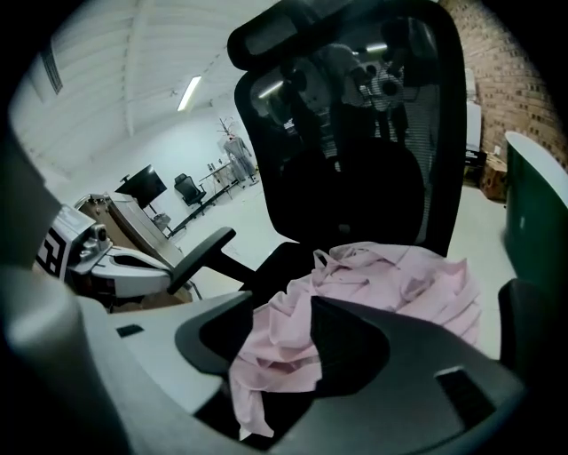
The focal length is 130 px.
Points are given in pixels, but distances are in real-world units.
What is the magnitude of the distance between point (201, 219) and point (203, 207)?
1.540 ft

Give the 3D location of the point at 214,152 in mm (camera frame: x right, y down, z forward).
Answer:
(-1826, -1953, 2975)

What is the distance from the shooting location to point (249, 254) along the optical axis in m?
1.305

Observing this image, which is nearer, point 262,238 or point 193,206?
point 262,238

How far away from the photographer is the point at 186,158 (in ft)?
8.415

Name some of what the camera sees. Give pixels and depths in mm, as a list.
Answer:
- garment (390, 275): 217 mm

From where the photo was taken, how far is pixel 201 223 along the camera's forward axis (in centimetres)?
247.3

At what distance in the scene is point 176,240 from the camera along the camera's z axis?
2.364 meters

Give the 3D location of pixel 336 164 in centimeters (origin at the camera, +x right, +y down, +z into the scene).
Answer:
(10.5, -12.7, 24.7)

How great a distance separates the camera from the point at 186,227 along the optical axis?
8.846 feet

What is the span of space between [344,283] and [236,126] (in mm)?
4170

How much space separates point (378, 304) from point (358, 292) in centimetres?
4.8

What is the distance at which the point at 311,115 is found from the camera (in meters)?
0.221

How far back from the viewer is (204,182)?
9.656ft

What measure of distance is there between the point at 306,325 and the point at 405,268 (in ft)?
0.747

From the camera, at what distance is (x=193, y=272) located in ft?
0.961

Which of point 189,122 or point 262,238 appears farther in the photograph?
point 189,122
